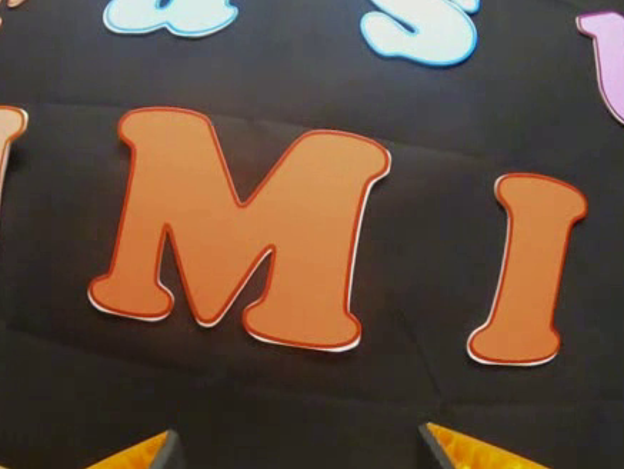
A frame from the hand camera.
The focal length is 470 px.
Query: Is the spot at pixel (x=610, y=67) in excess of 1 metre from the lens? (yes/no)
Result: no
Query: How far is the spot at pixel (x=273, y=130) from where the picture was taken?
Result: 56.3 centimetres
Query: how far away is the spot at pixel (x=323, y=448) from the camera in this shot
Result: 56.0 centimetres
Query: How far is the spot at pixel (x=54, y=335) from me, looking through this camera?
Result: 55.1 centimetres
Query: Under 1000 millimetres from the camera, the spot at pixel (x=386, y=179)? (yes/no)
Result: yes
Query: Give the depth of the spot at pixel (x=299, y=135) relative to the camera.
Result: 56.3 centimetres
